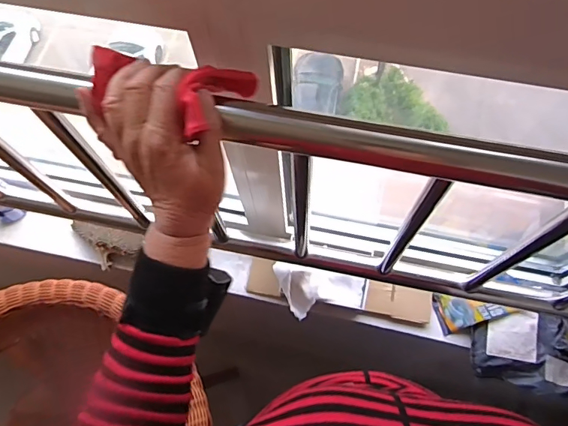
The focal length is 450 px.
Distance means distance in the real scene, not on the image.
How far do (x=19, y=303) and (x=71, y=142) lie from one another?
491mm

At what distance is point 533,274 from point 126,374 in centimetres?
72.9

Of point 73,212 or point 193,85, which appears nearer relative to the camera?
point 193,85

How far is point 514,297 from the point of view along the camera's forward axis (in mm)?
687

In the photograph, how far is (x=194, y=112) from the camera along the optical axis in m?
0.343

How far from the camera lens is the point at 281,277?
0.779m

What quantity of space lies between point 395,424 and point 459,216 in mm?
611

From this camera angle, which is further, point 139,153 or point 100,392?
point 100,392

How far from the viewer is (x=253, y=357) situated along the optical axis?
1537 millimetres

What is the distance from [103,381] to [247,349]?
46.21 inches

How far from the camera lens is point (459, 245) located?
2.694 ft

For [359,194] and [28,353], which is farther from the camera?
[28,353]

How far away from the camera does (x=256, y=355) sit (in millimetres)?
1537

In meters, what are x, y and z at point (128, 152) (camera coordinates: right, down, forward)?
(-0.128, -0.050, 0.372)

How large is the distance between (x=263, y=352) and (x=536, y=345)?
0.971 meters

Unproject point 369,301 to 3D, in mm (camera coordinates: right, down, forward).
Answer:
(160, 165, 836)

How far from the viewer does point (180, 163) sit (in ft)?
1.171

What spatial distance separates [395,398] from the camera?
14.30 inches

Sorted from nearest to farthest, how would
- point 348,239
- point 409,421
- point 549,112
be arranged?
point 409,421 < point 549,112 < point 348,239

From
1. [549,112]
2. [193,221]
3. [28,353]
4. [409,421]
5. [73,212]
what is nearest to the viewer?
[409,421]

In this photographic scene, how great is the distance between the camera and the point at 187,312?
416 mm

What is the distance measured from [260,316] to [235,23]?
4.095ft

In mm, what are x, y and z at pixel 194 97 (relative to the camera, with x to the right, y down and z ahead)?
(-68, -88, 342)
